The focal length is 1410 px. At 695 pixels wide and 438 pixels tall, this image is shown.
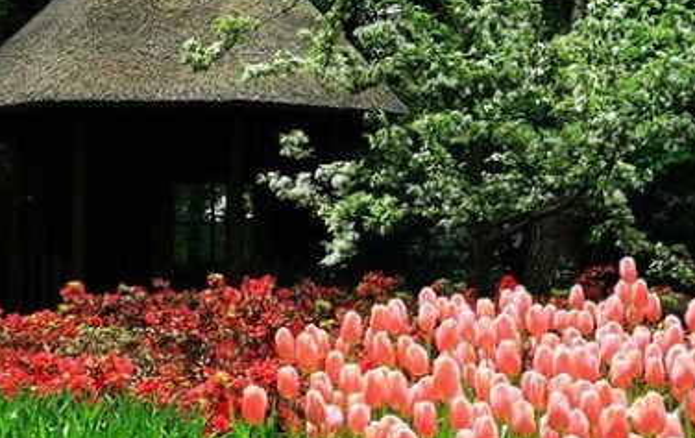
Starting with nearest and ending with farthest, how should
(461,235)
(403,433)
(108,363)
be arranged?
(403,433) → (108,363) → (461,235)

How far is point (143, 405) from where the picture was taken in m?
4.48

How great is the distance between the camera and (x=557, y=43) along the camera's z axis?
844 cm

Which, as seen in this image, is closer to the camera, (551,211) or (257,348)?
(257,348)

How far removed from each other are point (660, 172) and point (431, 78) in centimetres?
656

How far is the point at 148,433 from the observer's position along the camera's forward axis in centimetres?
410

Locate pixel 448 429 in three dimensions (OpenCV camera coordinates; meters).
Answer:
(0.27, 0.57, 3.83)

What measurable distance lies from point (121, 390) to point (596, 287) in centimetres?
487

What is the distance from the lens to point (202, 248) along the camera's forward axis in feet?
49.8

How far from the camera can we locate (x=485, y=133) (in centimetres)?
852

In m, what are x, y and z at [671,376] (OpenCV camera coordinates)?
(0.84, 0.41, 3.66)

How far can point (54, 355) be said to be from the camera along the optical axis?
21.6ft

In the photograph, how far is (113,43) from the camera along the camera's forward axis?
42.5ft

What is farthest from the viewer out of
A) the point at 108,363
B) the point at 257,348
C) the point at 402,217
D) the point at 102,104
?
the point at 102,104

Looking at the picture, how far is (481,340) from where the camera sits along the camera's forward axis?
4.34 m

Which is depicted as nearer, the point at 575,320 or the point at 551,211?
the point at 575,320

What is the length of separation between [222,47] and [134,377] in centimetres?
387

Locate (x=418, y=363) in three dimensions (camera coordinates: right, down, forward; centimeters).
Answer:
(21, 42, 410)

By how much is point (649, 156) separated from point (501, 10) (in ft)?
12.3

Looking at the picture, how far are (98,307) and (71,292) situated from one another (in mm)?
268

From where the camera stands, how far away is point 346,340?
4510mm

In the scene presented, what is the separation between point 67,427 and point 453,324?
121 centimetres

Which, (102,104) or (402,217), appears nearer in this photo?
(402,217)
